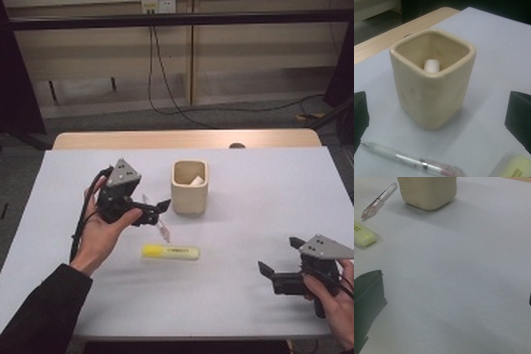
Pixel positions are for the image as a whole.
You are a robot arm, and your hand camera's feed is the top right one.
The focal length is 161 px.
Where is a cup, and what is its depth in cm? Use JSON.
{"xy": [433, 77], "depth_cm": 15.1}
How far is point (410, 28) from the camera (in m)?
0.488
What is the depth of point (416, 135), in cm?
22.6
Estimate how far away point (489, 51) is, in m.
0.361
